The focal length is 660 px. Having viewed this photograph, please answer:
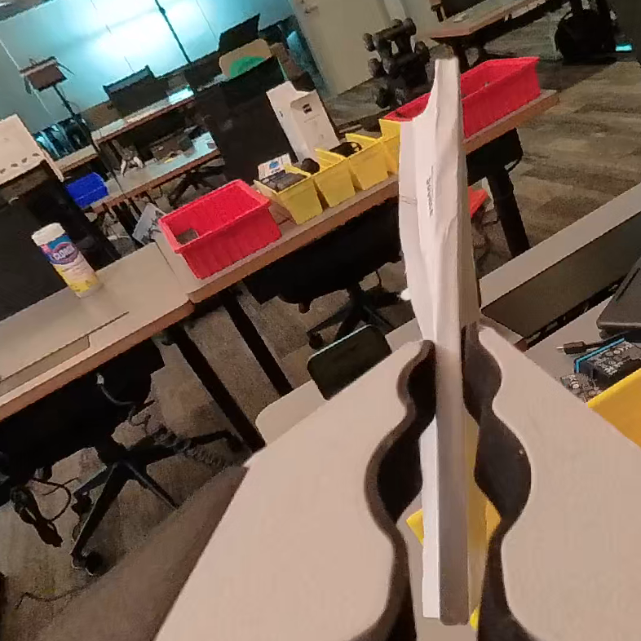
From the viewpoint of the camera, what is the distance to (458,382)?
0.425 ft

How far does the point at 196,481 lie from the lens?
250.5 cm

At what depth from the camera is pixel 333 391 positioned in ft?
1.974

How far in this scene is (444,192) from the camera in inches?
5.78
